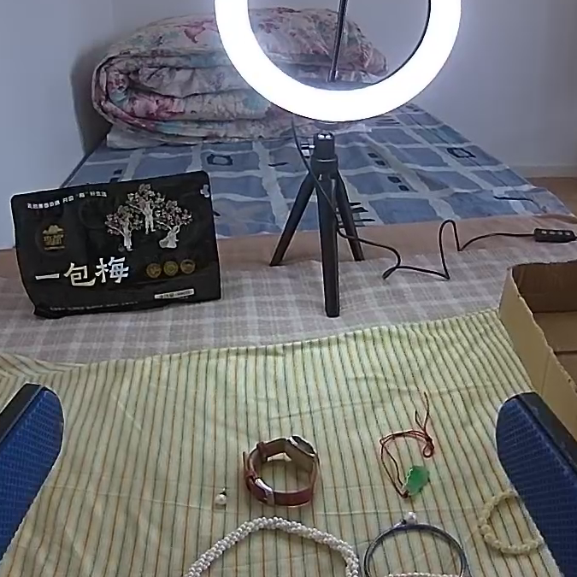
In image coordinates where y increases downward, which object has the bigger y value: the tripod at <332, 203> or the brown-strap watch at <298, 450>?
=> The brown-strap watch.
If the screen darkens row by row starting at the bottom, which of the brown-strap watch at <298, 450> or the tripod at <332, 203> goes dark first?
=> The brown-strap watch.
